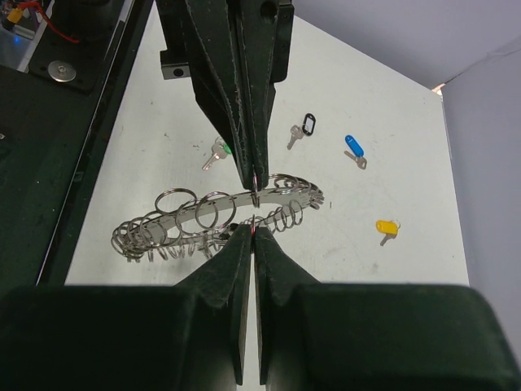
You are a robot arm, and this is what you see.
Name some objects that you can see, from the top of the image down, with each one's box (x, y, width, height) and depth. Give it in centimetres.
1. key with blue tag: [345, 134, 22, 35], 59.8 cm
2. key with yellow tag: [376, 220, 24, 15], 57.5 cm

